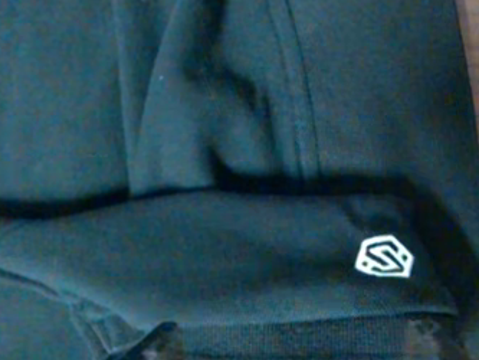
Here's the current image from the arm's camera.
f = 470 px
Q1. In the photo, compared with the black trousers near 156,111, is the white logo down or up?
A1. down

Q2. Is the 0.03 m finger gap wide enough to fit the white logo? Yes or no?
A2. Yes.

Q3. in this photo, which way does the black trousers near 156,111 have to slide to end up at the white logo: right or left?
A3. right

